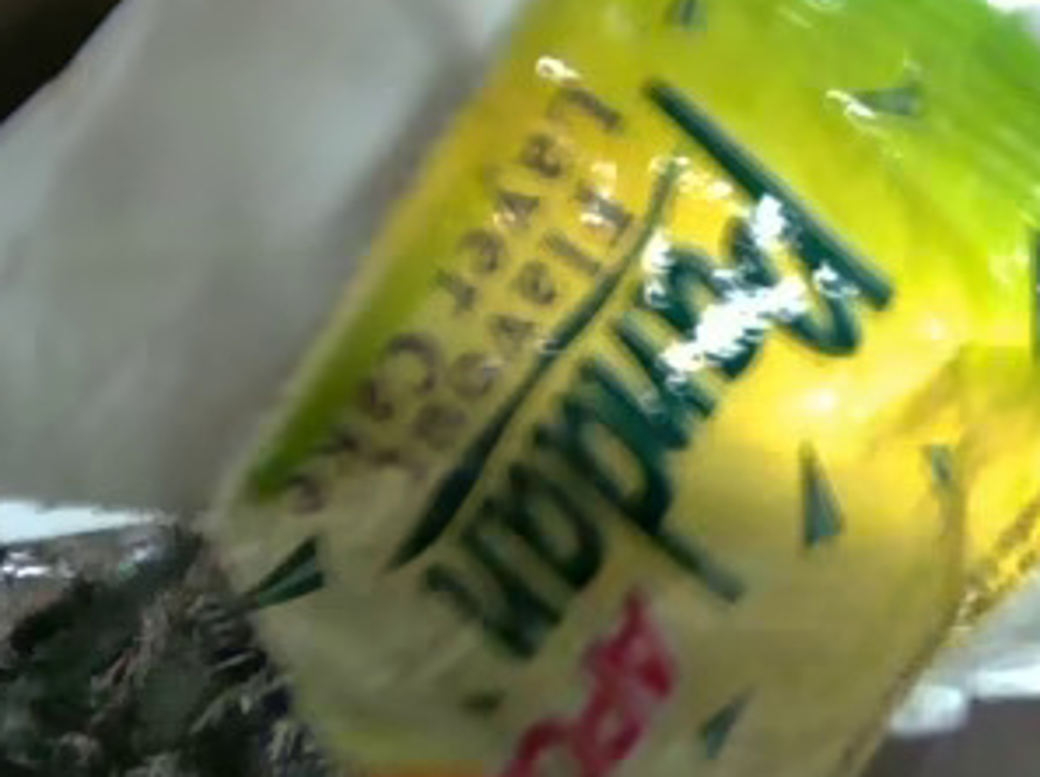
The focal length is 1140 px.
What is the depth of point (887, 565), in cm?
9.0
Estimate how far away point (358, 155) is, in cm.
9.3
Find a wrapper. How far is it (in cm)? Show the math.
Position in the image: (800, 302)
Opposite edges: (357, 762), (1013, 24)
Size in the image = sqrt((1013 - 357)^2 + (762 - 24)^2) = 987 px
Physical size: about 7.6 cm
Distance = focal length * physical size / size in the image = 1140 * 7.6 / 987 = 8.8 cm
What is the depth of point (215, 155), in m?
0.093
